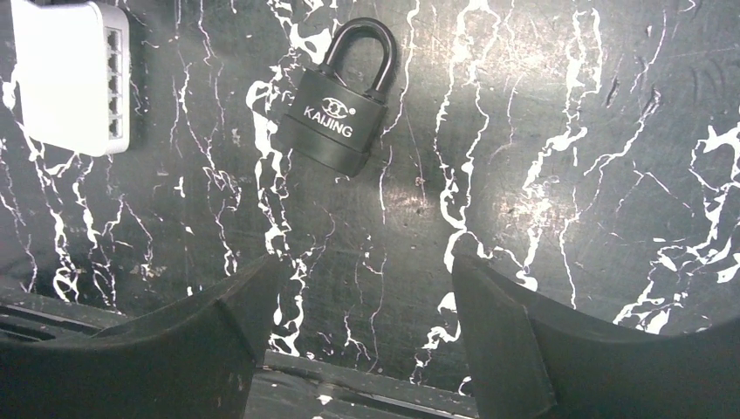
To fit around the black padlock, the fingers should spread 2.1 inches.
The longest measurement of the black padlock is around 3.5 inches.
